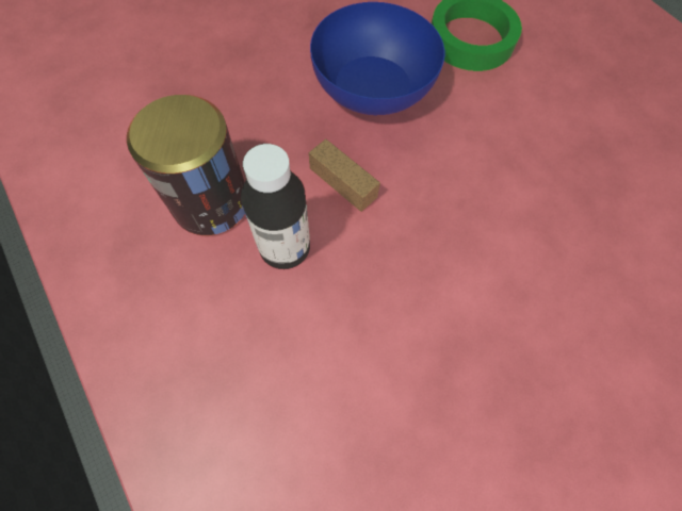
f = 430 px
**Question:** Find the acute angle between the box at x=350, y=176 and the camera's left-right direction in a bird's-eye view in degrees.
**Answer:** 44 degrees

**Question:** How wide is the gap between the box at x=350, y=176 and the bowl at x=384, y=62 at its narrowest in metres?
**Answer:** 0.041 m

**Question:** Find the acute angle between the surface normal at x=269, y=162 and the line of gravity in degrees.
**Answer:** 0 degrees

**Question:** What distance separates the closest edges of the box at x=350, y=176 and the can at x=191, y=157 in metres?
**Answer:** 0.067 m

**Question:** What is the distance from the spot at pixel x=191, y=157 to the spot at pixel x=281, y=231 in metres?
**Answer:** 0.084 m

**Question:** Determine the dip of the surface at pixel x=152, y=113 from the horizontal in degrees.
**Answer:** 0 degrees

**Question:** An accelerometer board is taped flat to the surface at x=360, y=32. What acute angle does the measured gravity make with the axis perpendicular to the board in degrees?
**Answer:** 57 degrees

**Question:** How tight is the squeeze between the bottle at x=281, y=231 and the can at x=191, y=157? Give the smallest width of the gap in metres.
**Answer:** 0.025 m

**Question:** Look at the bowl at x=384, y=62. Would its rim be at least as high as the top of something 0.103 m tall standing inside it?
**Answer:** no

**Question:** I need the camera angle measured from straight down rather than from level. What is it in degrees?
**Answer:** 24 degrees

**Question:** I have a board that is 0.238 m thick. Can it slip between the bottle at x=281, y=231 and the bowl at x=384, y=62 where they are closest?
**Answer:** no

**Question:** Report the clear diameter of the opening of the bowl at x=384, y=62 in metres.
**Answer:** 0.134 m

